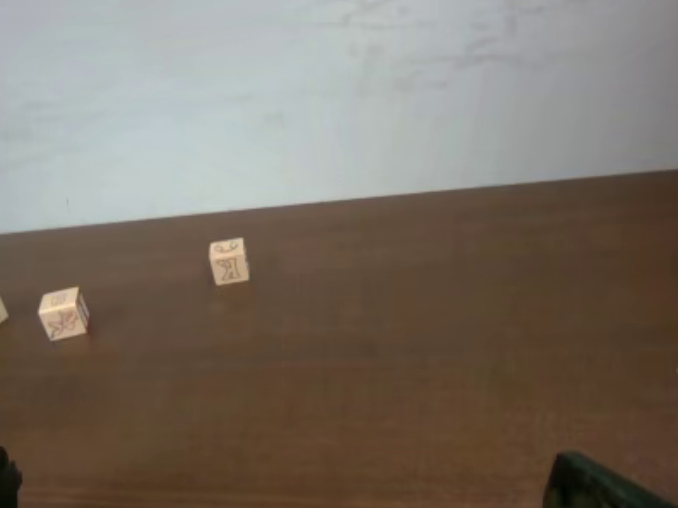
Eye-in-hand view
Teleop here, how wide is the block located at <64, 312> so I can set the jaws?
Looks like 3.7 cm.
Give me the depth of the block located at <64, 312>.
The depth is 44.7 cm.
